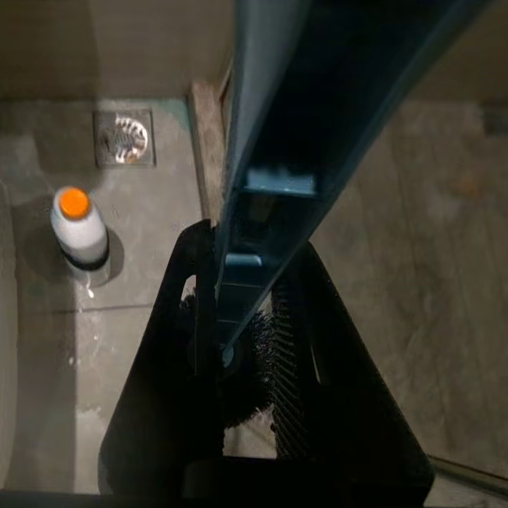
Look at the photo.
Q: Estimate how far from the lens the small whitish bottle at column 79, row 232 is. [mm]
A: The depth is 506 mm.
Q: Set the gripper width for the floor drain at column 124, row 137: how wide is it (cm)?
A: Just about 9.6 cm.
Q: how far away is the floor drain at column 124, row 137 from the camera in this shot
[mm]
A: Close to 766 mm.
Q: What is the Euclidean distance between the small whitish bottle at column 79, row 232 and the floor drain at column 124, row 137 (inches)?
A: roughly 12.3 in
